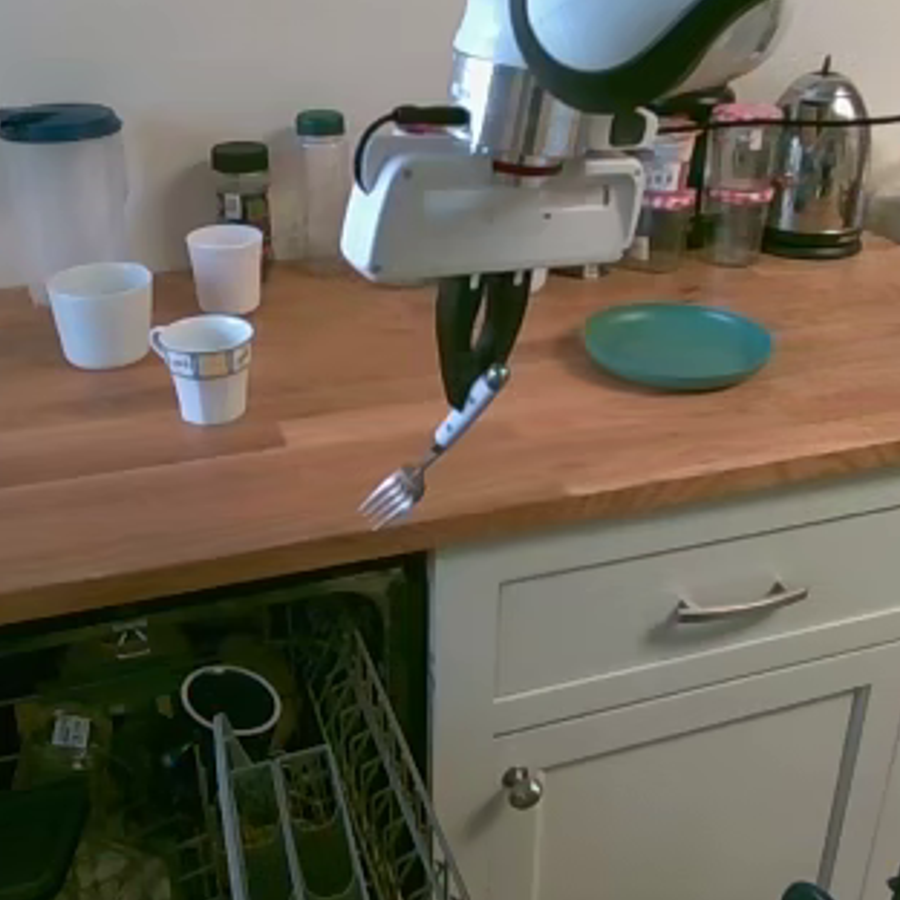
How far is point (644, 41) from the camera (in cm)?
48.4
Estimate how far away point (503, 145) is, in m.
0.627
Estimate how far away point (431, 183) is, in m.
0.630
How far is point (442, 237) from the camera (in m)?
0.650
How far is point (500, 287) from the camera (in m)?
0.701
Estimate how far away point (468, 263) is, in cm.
66.8
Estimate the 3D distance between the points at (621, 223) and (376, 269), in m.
0.176
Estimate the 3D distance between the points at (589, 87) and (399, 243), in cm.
16.4
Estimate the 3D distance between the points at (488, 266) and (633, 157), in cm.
11.1
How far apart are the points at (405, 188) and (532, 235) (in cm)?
9.9
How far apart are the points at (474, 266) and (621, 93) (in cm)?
18.6
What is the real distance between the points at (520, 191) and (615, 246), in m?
0.090
